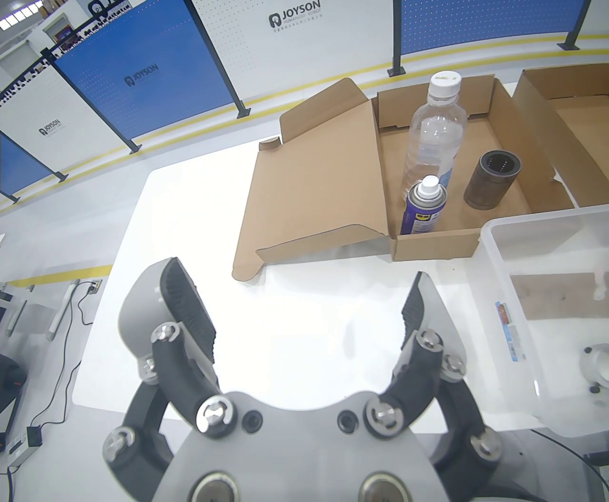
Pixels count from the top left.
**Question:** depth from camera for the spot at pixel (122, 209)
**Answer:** 2.093 meters

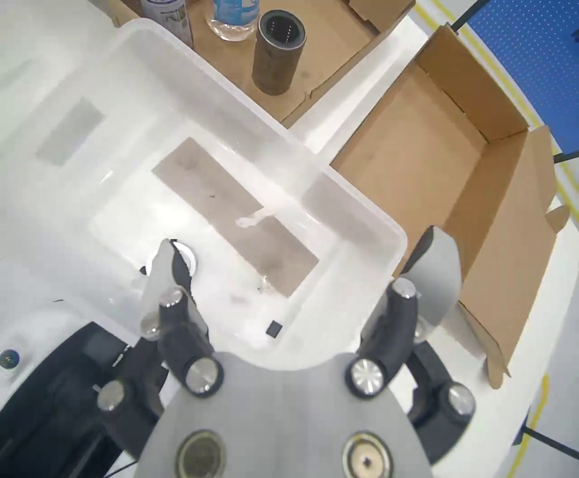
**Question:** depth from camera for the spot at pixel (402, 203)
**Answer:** 0.313 meters

